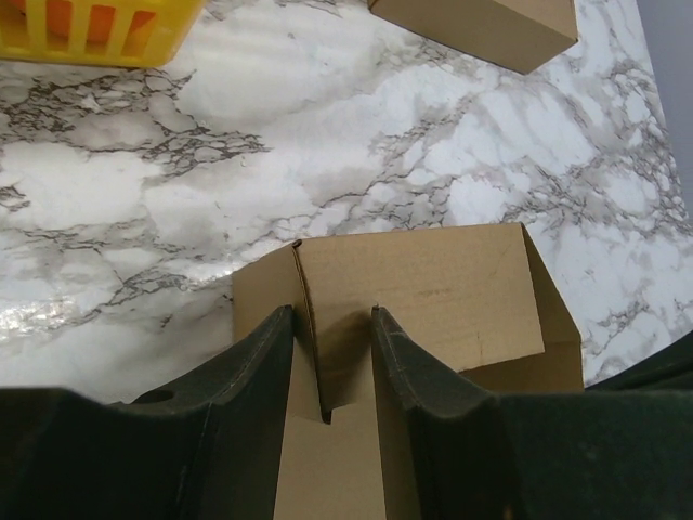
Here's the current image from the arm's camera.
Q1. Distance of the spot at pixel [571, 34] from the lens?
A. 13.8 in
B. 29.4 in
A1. A

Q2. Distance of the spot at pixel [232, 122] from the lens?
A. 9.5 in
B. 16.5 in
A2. A

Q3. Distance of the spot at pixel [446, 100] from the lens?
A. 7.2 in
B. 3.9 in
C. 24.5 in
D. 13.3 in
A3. D

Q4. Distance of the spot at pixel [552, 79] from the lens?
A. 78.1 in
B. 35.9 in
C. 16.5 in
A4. C

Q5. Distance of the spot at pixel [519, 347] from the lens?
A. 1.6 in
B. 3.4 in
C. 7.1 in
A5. C

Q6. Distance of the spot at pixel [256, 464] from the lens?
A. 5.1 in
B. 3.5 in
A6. B

